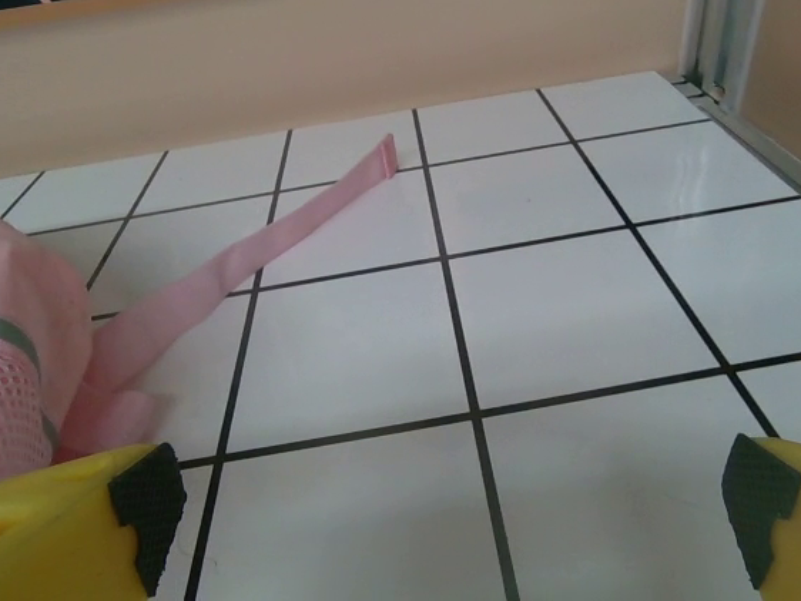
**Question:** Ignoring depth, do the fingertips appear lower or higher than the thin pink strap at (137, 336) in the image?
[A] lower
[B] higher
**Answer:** [A] lower

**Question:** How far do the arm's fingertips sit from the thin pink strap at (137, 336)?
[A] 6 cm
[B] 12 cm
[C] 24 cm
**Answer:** [C] 24 cm

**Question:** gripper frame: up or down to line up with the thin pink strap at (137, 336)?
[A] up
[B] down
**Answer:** [B] down

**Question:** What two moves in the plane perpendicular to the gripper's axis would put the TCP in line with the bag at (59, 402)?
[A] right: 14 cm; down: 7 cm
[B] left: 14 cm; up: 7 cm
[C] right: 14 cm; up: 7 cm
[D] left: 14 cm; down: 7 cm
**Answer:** [D] left: 14 cm; down: 7 cm

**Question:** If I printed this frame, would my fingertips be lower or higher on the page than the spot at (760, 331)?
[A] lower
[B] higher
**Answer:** [A] lower

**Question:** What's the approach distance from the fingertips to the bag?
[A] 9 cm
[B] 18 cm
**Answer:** [A] 9 cm

